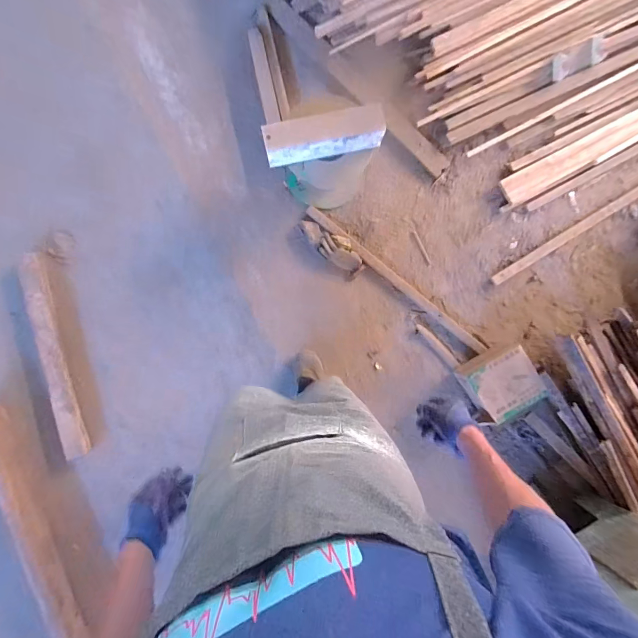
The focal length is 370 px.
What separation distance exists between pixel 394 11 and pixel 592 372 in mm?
1456

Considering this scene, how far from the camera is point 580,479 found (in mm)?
1364

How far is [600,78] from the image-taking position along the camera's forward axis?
1.515 m

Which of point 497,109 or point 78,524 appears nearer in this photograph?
point 78,524

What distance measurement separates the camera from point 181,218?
4.569ft

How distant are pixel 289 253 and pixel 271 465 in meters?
1.061

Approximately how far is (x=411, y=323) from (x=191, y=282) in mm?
835

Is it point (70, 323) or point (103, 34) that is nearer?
point (70, 323)

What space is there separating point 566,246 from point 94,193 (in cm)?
184.6

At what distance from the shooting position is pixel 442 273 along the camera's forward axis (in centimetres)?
141.5

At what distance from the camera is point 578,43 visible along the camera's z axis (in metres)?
1.458

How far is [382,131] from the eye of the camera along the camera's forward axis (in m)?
1.124

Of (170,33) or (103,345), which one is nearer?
(103,345)

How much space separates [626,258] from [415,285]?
3.115ft

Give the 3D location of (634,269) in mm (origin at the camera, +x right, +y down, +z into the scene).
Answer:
(1305, -204, 1521)

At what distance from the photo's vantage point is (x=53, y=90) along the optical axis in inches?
62.09

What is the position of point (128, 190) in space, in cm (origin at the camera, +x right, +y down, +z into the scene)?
(-72.9, -49.0, 140.3)

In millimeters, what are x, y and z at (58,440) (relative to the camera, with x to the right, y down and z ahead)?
(-900, 420, 1267)

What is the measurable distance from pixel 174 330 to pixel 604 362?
147.5 cm

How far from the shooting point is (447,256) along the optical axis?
1.419 metres

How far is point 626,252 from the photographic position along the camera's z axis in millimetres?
1534
